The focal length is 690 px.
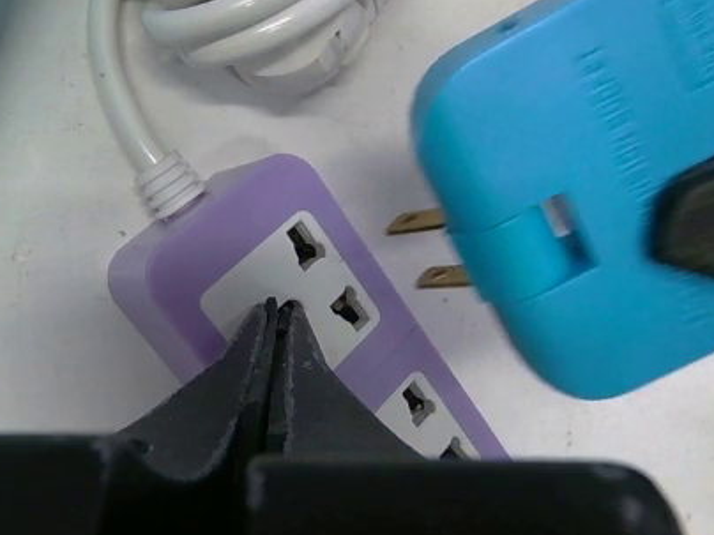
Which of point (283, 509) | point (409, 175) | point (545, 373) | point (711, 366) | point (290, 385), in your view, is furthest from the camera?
point (711, 366)

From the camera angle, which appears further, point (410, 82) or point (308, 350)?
point (410, 82)

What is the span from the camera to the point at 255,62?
0.160 m

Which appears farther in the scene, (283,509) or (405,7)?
(405,7)

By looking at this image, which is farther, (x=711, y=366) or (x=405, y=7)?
(x=711, y=366)

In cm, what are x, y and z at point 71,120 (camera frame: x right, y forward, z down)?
(-6.8, 15.8, -3.5)

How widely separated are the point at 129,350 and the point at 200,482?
12.9cm

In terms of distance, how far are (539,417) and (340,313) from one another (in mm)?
107

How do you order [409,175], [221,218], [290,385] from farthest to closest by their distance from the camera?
[409,175], [221,218], [290,385]

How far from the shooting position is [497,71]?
0.330 ft

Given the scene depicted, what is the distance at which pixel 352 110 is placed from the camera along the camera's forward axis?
20.0 cm

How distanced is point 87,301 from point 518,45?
113 millimetres

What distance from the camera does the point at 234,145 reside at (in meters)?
0.180

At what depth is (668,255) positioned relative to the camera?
0.110m

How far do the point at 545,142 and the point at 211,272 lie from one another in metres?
0.073

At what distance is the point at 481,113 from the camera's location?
102mm

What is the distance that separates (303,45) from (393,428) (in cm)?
9.4

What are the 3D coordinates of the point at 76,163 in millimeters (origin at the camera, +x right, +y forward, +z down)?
(-66, 158, -25)

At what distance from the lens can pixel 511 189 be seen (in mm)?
106

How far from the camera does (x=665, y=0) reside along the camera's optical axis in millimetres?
99

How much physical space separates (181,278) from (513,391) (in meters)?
0.131

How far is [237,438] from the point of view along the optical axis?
0.258 feet

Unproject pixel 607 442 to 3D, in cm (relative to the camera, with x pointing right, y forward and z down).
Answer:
(8.9, 25.4, 6.2)
